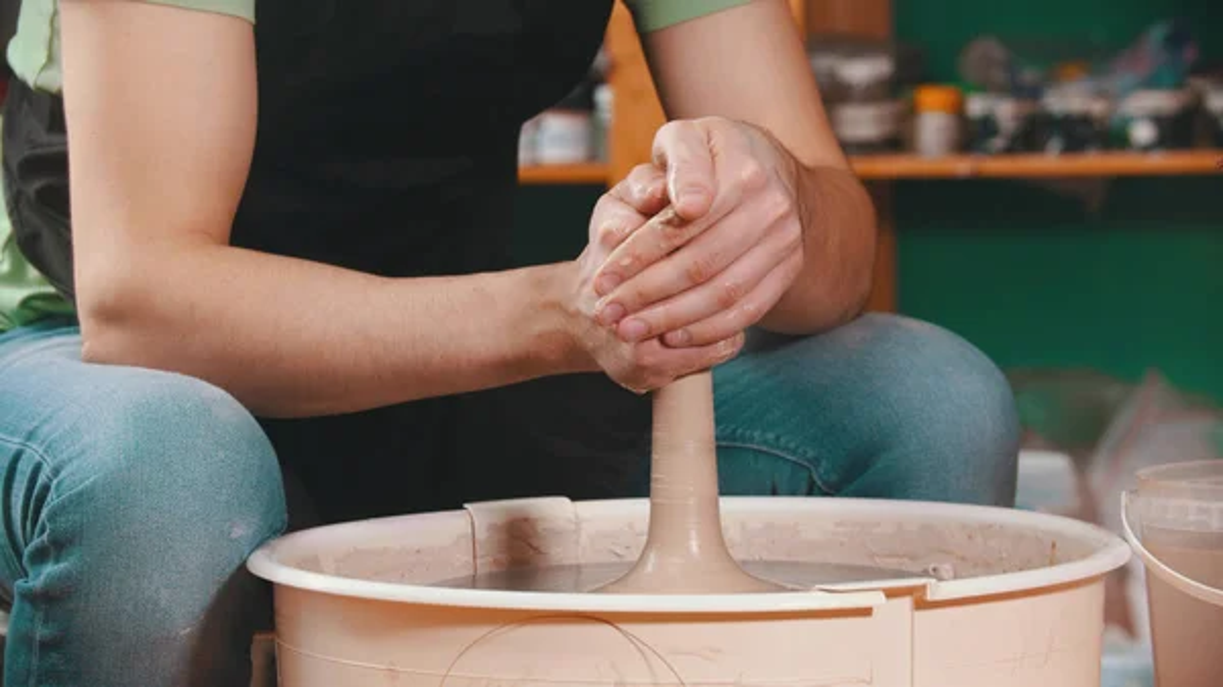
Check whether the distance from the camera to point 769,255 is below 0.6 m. no
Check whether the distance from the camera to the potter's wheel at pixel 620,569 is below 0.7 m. no
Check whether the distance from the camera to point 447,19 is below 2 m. yes
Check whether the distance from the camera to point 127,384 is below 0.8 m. no
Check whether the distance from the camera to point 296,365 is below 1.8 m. yes
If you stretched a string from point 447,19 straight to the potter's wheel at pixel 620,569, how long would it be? about 33.2 cm
